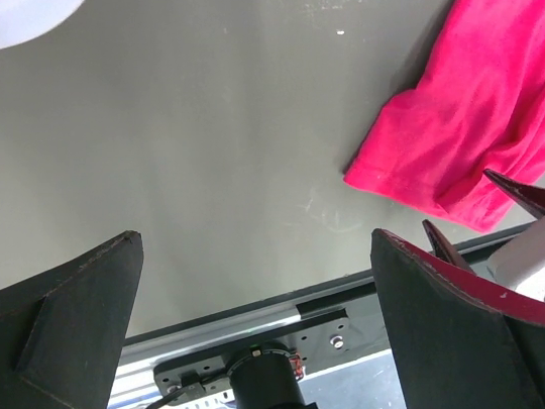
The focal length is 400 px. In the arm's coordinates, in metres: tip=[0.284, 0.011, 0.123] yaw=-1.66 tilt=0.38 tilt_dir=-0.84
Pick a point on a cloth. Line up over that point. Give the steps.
Cloth: pixel (487, 105)
Going straight down, the gripper lands at: (207, 121)
Gap right in the picture ≈ 0.201 m
Gap up in the picture ≈ -0.009 m, ignoring height (the point only appears above the landing spot because of the viewpoint)
Picture right, in the arm's axes = (cos(yaw), sin(yaw)) = (cos(-1.66), sin(-1.66)) = (-0.089, -0.996)
Picture up, in the arm's axes = (-sin(yaw), cos(yaw)) = (0.996, -0.089)
Move = gap right × picture right + gap up × picture up = 0.201 × (-0.089, -0.996) + (-0.009) × (0.996, -0.089) = (-0.027, -0.199) m
Goal = tip + move = (0.284, 0.011) + (-0.027, -0.199) = (0.257, -0.188) m
Length of the move = √((-0.027)² + (-0.199)²) = 0.201 m
Lined up before moving (within 0.02 m)? 0.201 ≥ 0.02, so no
